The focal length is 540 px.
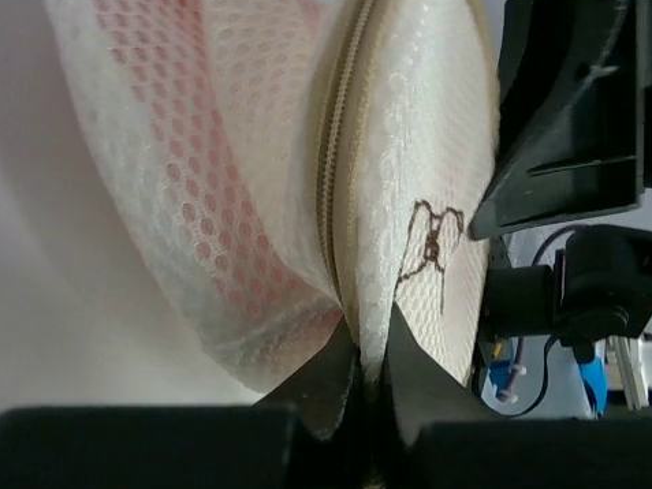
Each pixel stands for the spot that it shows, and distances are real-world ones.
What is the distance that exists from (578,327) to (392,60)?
0.364 m

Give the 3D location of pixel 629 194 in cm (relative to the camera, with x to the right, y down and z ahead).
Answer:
(13.5, -2.2, 22.5)

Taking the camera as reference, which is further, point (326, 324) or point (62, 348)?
point (62, 348)

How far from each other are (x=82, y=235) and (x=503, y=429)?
17.9 cm

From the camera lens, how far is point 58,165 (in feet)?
0.597

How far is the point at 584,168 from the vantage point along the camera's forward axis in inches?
8.90

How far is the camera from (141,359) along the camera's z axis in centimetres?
19.7

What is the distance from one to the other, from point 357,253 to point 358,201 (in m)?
0.010

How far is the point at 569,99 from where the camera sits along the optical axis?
21.0 cm

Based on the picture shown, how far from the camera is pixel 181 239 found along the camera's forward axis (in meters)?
0.149

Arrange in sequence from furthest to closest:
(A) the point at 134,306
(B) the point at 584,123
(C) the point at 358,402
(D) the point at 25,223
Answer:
(B) the point at 584,123, (A) the point at 134,306, (D) the point at 25,223, (C) the point at 358,402

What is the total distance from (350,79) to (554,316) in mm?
371

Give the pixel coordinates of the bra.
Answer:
[138, 81]

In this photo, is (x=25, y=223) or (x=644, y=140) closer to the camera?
(x=25, y=223)

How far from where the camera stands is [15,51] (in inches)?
6.94

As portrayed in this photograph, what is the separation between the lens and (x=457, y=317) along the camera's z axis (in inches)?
7.50

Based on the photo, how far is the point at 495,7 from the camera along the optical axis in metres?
0.612

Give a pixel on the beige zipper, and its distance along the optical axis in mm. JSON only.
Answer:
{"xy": [339, 163], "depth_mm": 109}

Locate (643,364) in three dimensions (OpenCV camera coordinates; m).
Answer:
(0.818, 0.310, 1.304)
